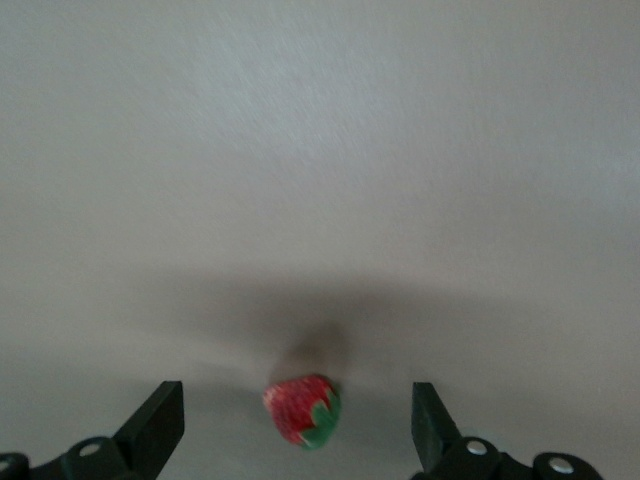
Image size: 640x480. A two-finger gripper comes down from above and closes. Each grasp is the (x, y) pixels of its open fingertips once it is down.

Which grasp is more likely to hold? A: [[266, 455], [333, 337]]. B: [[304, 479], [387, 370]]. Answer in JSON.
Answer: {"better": "A", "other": "slips"}

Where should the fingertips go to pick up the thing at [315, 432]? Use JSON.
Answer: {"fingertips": [[267, 434], [343, 364]]}

